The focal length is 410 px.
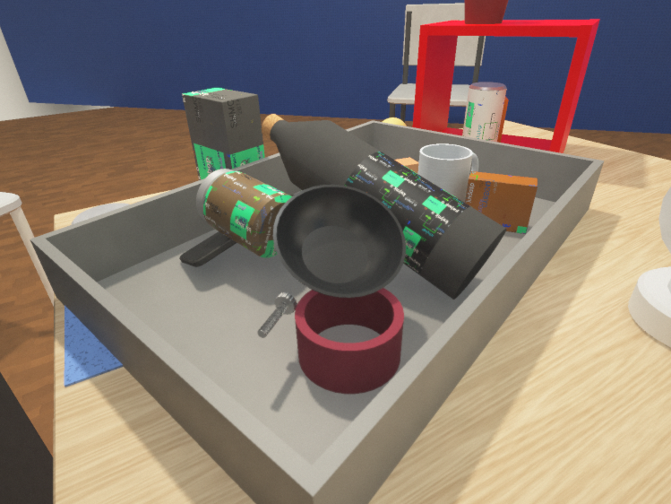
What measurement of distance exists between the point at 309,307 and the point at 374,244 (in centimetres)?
9.2

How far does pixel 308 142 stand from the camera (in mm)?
458

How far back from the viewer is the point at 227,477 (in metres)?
0.28

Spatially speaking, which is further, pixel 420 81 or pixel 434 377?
pixel 420 81

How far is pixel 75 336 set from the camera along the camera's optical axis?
401 millimetres

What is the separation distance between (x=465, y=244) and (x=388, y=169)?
11.1cm

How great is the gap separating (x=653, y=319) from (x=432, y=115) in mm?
601

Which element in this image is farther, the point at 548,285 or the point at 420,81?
the point at 420,81

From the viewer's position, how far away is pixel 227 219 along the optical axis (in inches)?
17.65

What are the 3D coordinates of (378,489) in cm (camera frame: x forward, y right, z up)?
(27.3, 2.8, -15.6)

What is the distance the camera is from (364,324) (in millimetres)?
404

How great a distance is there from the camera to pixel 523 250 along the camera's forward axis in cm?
38.4

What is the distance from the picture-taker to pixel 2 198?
1.06 metres

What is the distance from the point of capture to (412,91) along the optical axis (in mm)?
2150

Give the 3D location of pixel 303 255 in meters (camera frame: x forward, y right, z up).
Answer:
(0.392, -0.031, -0.003)

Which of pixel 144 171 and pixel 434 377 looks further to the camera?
pixel 144 171

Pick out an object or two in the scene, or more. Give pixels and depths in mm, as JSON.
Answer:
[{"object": "bowl", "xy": [339, 240], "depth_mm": 408}, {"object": "can", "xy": [484, 110], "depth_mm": 758}, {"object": "bottle", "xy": [411, 198], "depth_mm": 411}, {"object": "box", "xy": [503, 198], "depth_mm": 543}]

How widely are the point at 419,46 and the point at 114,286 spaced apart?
2.118ft
